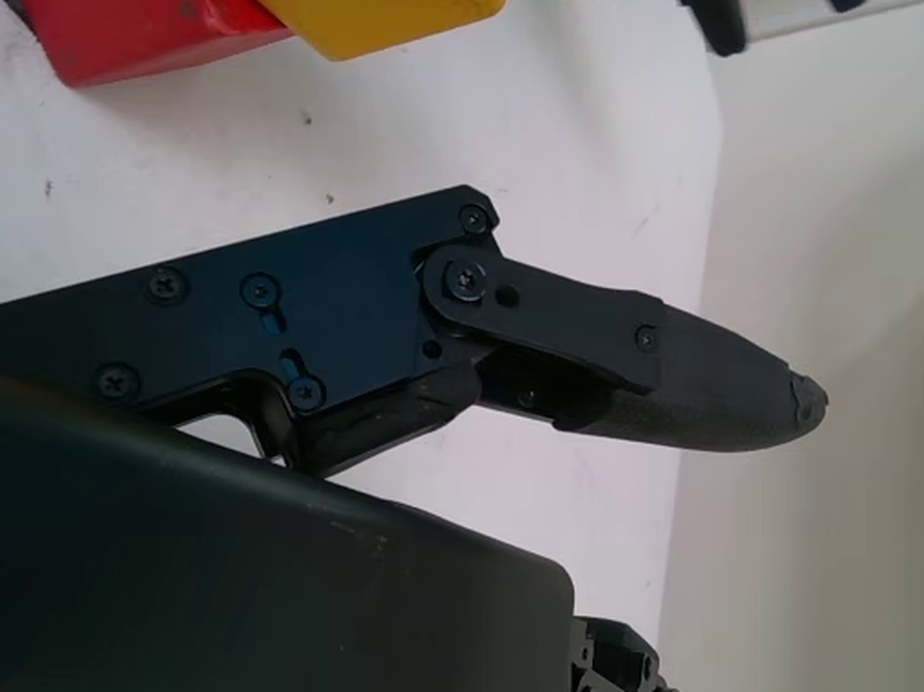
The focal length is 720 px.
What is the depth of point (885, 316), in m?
0.935
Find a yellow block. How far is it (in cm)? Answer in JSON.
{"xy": [357, 6], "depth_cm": 14.0}
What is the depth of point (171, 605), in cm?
5.5
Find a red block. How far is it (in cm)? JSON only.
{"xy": [115, 19], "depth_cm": 14.2}
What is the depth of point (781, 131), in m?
1.163
